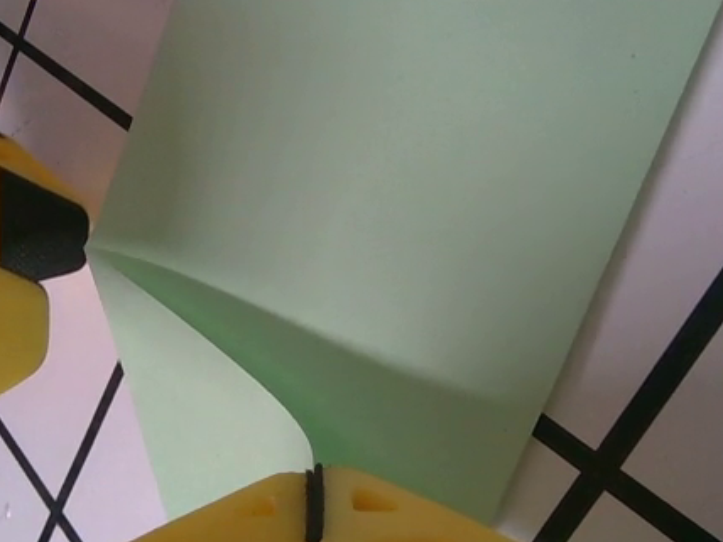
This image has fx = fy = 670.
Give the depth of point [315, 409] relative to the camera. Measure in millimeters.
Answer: 126 mm
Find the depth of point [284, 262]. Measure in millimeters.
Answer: 132 mm
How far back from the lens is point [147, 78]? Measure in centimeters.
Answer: 16.4 cm
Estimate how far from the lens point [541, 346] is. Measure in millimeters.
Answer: 107 mm
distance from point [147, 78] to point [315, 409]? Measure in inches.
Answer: 3.7 in
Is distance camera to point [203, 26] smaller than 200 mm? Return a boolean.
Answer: true
